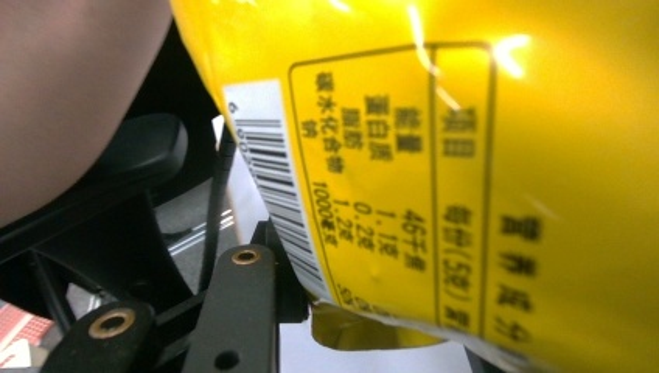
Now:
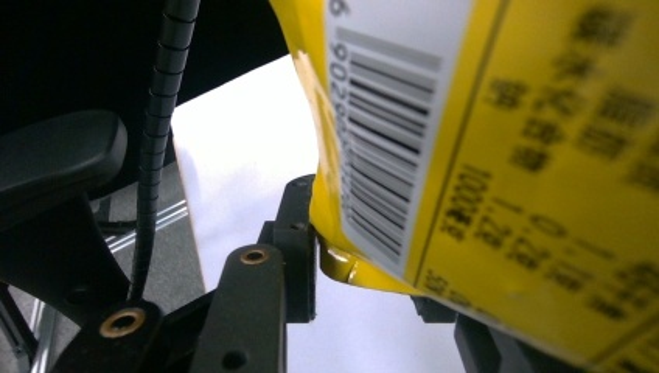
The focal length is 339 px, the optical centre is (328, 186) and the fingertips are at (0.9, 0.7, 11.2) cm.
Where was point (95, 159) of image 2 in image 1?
[160, 157]
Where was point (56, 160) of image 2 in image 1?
[129, 157]
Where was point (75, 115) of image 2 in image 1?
[143, 119]
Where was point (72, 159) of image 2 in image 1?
[141, 156]
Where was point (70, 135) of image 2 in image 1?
[139, 137]
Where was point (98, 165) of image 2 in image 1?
[162, 162]
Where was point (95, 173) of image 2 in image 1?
[159, 170]
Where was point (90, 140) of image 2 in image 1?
[157, 139]
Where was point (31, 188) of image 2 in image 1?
[105, 183]
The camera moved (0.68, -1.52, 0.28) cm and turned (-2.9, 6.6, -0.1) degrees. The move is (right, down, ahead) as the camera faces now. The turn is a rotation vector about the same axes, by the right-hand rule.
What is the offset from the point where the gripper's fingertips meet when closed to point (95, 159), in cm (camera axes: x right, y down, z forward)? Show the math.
Match in image 1: (160, 157)
Lens distortion: small
Corrected for the turn = (160, 157) rotated by (2.9, -6.6, 0.1) degrees = (107, 137)
Disparity in y = 137 − 159 = -22 px
Pixels from centre = 137 − 186 = -49 px
Depth = (focal length × move down − pixels from centre × move ahead) / disparity = (339 × (-1.52) − (-49) × 0.28) / (-22) = (-515.28 − (-13.72)) / (-22) = -501.56 / (-22) = 22.8 cm
Right of the camera ≈ -15.9 cm
Down from the camera ≈ -1.8 cm
Offset = (right, down, depth) − fingertips = (-15.9, -1.8, 22.8) − (0.9, 0.7, 11.2) = (-16.8, -2.5, 11.6) cm
Between the fingers? no
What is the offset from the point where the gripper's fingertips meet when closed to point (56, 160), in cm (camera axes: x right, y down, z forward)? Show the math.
Match in image 1: (129, 157)
Lens distortion: small
Corrected for the turn = (129, 157) rotated by (2.9, -6.6, 0.1) degrees = (71, 136)
Disparity in y = 136 − 160 = -24 px
Pixels from centre = 136 − 186 = -50 px
Depth = (focal length × move down − pixels from centre × move ahead) / disparity = (339 × (-1.52) − (-50) × 0.28) / (-24) = (-515.28 − (-14)) / (-24) = -501.28 / (-24) = 20.9 cm
Right of the camera ≈ -17.0 cm
Down from the camera ≈ -1.6 cm
Offset = (right, down, depth) − fingertips = (-17.0, -1.6, 20.9) − (0.9, 0.7, 11.2) = (-17.9, -2.3, 9.7) cm
Between the fingers? no
